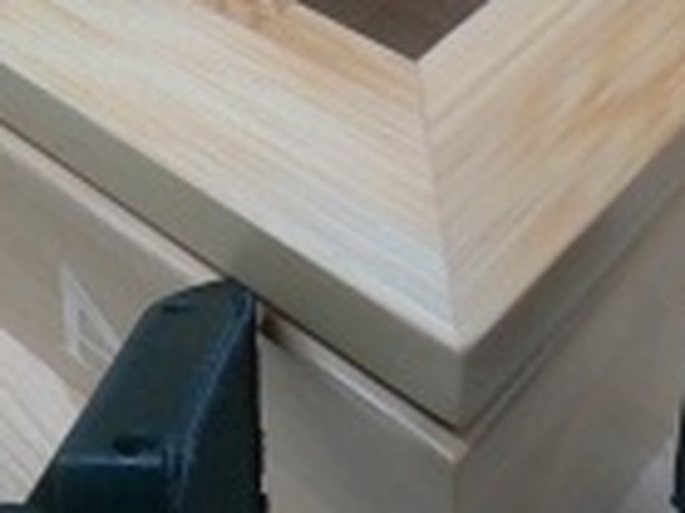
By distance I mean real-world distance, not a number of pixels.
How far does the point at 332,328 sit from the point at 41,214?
5.3 centimetres

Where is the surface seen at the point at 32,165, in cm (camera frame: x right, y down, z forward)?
(-3.3, -0.9, 11.4)

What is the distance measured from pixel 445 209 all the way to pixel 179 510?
0.105 ft

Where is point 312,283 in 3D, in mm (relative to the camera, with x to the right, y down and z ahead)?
(-2, 2, 85)

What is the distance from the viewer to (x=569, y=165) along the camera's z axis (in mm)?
87

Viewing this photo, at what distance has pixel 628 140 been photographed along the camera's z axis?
88mm

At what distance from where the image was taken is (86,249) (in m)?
0.123

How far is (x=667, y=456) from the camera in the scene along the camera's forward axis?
17.2cm

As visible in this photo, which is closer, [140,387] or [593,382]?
[140,387]

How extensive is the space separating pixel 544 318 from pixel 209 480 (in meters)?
0.030

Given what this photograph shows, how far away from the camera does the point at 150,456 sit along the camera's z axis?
0.068 meters

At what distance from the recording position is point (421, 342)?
8.0 centimetres

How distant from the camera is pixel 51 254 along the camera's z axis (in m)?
0.140

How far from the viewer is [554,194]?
85 mm

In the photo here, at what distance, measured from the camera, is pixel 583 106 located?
91 millimetres

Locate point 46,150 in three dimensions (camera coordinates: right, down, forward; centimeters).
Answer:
(-3.0, -1.1, 11.0)

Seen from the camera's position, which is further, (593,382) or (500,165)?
(593,382)

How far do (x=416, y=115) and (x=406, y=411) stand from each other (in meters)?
0.025

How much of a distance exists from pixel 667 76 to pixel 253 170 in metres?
0.036

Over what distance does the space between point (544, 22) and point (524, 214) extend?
0.022 m
